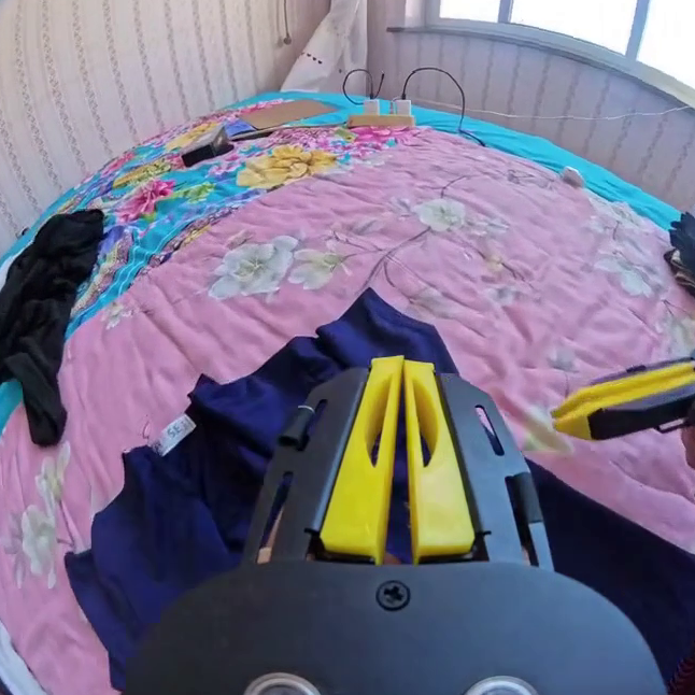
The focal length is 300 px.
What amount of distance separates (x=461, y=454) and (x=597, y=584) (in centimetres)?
24.2

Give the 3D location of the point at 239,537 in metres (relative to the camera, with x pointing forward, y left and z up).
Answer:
(0.221, 0.098, -0.157)

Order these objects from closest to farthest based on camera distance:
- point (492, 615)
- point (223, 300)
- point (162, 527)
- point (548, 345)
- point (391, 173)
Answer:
point (492, 615) < point (162, 527) < point (548, 345) < point (223, 300) < point (391, 173)

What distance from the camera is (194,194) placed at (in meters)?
0.592

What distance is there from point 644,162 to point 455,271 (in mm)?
1366

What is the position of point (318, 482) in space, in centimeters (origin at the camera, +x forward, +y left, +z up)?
(7.3, 0.8, -3.4)

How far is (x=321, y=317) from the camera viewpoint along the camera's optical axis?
33.5 centimetres

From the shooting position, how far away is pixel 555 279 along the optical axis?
344 mm

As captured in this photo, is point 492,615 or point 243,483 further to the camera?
point 243,483

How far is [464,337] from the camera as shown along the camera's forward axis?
30.6cm

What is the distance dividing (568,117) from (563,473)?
5.100 ft

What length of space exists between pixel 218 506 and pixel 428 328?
0.874 ft

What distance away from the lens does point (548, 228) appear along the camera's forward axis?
0.415 metres

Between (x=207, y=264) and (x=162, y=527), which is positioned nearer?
(x=162, y=527)

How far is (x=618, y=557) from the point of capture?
0.470ft

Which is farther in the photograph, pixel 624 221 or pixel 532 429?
pixel 624 221

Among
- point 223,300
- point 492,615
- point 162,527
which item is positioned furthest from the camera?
point 223,300

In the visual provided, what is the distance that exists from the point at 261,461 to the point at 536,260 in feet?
1.405

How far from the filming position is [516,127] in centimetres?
110.3

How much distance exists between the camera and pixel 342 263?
1.248 ft

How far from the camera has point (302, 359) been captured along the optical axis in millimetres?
290

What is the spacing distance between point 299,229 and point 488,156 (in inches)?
20.30

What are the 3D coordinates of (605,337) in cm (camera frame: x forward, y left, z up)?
(28.0, -31.1, 1.6)
